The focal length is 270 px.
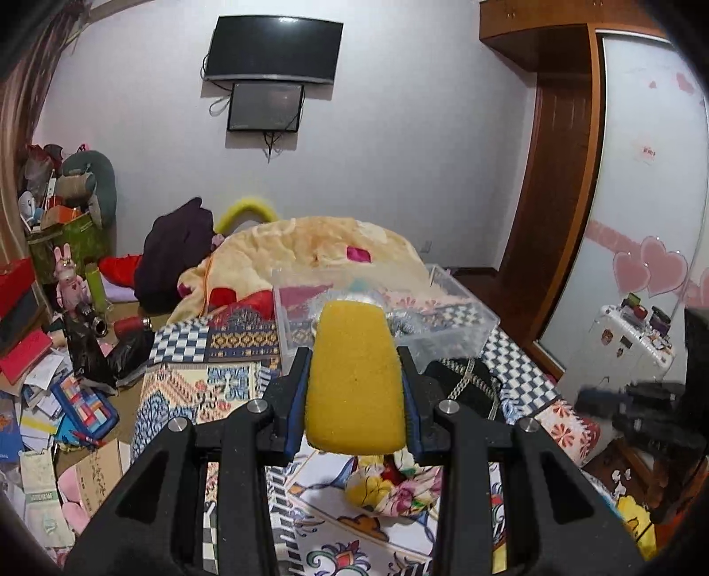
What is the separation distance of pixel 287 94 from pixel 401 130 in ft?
2.499

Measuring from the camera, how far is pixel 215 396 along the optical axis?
24.8 cm

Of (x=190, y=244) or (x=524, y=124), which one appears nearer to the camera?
(x=190, y=244)

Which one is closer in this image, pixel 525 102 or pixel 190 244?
pixel 190 244

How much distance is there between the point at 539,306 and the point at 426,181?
1360 millimetres

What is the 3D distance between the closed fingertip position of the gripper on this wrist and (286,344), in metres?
0.116

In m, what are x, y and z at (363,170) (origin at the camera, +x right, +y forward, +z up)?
(0.049, 1.605, 0.726)

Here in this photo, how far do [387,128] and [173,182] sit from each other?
1343 mm

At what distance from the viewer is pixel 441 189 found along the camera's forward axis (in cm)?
184.5

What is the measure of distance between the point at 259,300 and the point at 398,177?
147.1cm

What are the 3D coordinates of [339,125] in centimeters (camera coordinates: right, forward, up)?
(-9.5, 141.5, 95.7)

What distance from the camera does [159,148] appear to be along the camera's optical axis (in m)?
1.108

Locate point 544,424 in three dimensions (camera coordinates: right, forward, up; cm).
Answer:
(23.4, 24.4, -17.0)

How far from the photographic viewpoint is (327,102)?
4.325ft

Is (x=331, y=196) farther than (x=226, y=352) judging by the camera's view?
Yes

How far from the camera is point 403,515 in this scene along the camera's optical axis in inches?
6.35

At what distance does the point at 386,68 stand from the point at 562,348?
1.957 metres

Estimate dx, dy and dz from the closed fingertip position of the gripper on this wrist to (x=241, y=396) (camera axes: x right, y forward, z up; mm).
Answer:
(-121, 125, -82)

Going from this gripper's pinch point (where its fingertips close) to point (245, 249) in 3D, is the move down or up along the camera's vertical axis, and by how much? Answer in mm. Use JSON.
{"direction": "up", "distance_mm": 153}

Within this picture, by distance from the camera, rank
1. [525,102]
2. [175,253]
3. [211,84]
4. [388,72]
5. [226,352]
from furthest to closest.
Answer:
[525,102] > [388,72] > [211,84] > [175,253] > [226,352]

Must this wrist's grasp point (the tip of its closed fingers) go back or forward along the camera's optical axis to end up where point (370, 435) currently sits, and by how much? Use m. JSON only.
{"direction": "back", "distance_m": 0.055}

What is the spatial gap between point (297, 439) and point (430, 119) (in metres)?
1.960

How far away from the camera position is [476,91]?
4.957ft

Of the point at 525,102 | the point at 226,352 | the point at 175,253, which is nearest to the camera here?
the point at 226,352

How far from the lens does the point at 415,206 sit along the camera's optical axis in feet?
6.064

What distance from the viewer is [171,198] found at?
1.275 m

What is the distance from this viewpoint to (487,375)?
252mm
